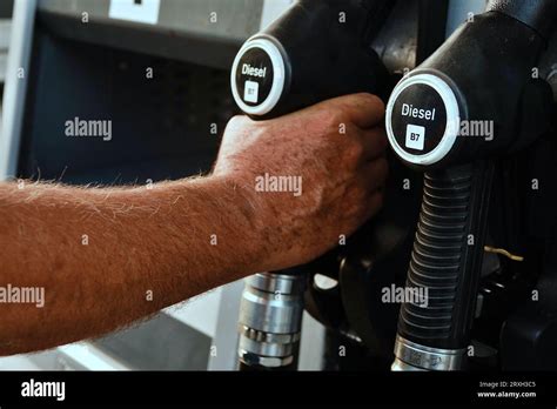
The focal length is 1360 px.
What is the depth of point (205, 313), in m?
1.307
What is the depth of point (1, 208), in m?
0.967
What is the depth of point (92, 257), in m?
0.984
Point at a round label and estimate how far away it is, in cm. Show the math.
Location: (422, 119)
Opposite edges: (421, 163), (424, 73)
Size in the image = √((424 − 421)² + (163 − 73)²) = 90 px
Real size ≈ 6.0 cm
Depth = focal length × real size ÷ size in the image = 1360 × 6.0 ÷ 90 = 90.7 cm
